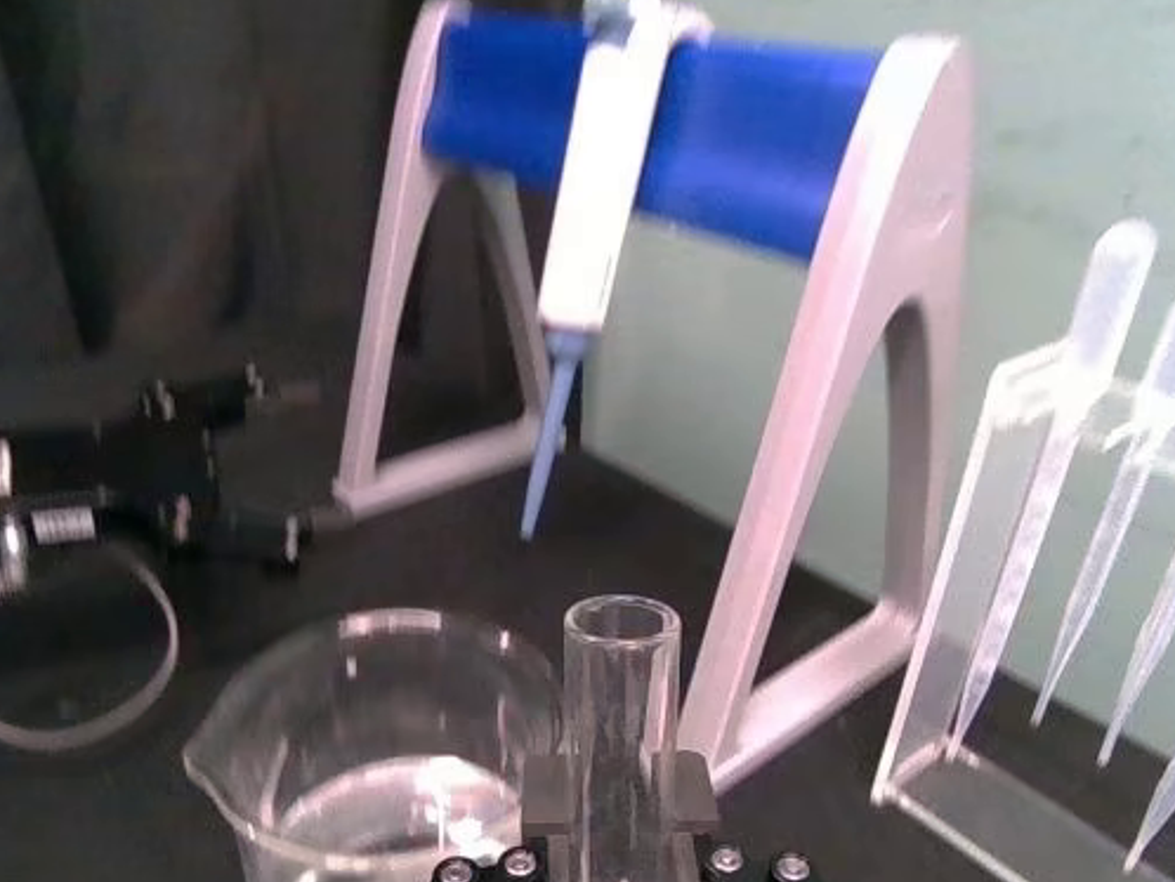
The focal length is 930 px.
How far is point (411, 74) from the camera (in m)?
0.480
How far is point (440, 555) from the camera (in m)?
0.538
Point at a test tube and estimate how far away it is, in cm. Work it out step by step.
Pixel: (609, 753)
Edge pixels: (572, 784), (671, 784)
Apparent size = 671 − 572 = 99 px
Actual size ≈ 1.5 cm
Distance from the camera = focal length × actual size / apparent size = 930 × 1.5 / 99 = 14.1 cm
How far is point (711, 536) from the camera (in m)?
0.567
